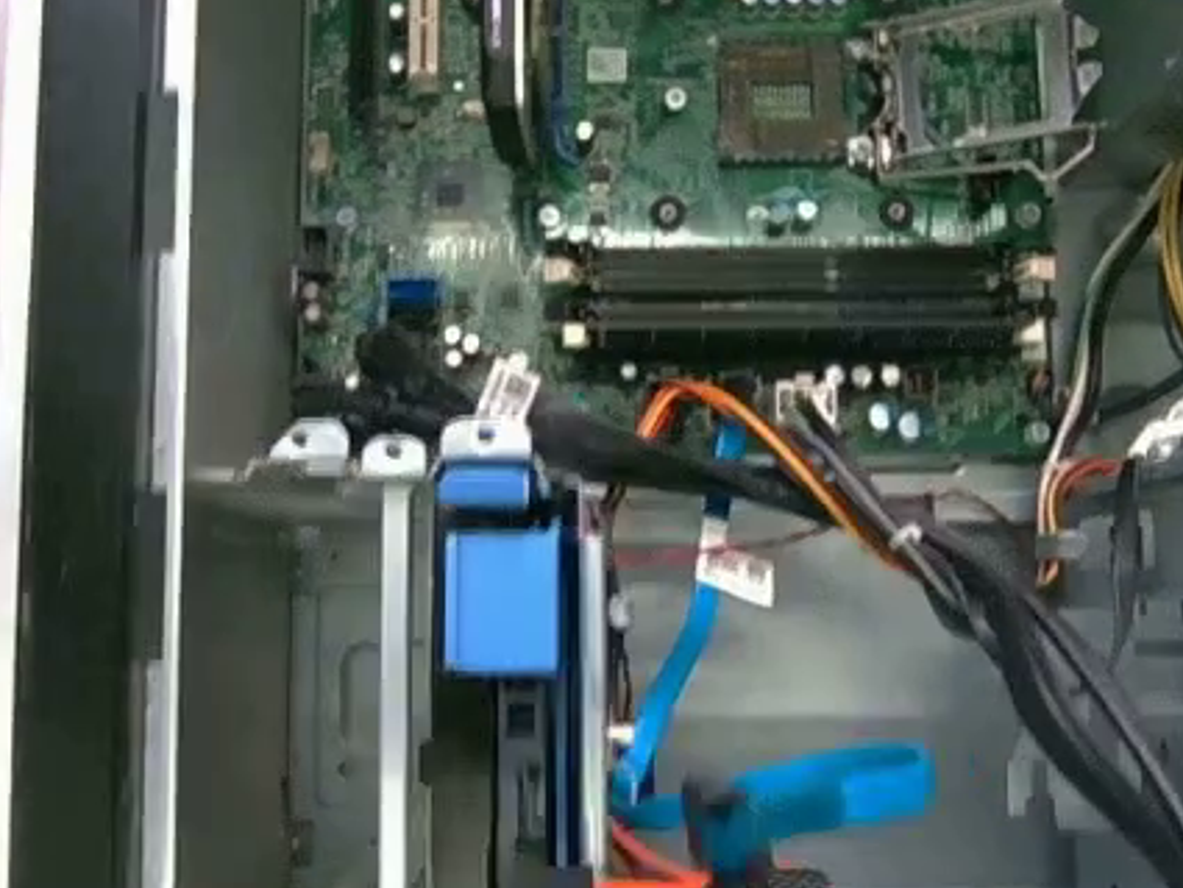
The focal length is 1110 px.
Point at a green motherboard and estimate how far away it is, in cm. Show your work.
Position in the image: (789, 107)
Opposite edges: (307, 112), (1075, 138)
Apparent size = sqrt((1075 - 307)**2 + (138 - 112)**2) = 768 px
Actual size ~ 24.5 cm
Depth = focal length * actual size / apparent size = 1110 * 24.5 / 768 = 35.4 cm
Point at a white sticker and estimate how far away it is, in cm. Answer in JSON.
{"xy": [733, 572], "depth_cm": 30.6}
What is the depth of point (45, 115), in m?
0.202
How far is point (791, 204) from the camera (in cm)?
35.9
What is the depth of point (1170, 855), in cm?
23.4
